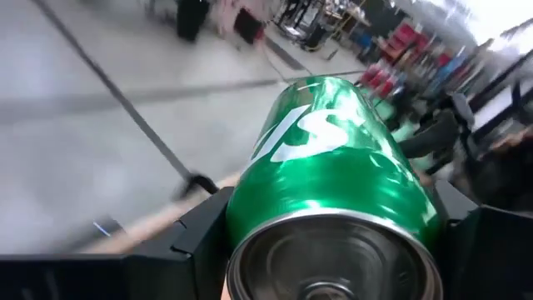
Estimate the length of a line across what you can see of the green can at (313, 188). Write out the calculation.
Physical size ≈ 5.6 cm
Opposite edges: (236, 188), (422, 188)
Size in pixels = 422 - 236 = 186 px
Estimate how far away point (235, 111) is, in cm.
266.9
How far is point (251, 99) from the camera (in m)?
2.999
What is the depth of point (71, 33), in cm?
219.2
